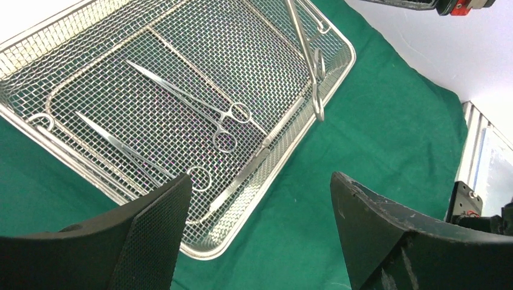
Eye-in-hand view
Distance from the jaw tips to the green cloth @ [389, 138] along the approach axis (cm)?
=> 22.1 cm.
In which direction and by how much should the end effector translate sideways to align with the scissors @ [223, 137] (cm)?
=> Left: 4.8 cm.
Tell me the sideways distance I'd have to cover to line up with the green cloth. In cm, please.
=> Right: 22.4 cm.
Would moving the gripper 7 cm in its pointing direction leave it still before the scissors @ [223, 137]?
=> Yep.
